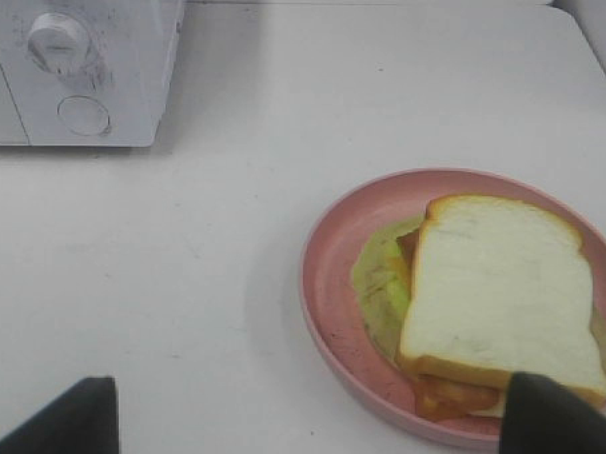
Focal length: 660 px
The sandwich at x=499, y=309 lies at roughly 0.373m from the camera.
Along where the gripper points, the separation between its tips and the pink plate at x=338, y=290 is 0.294m.
The lateral shift required before the jaws line up with the sandwich at x=499, y=309 is 0.110m to the right.
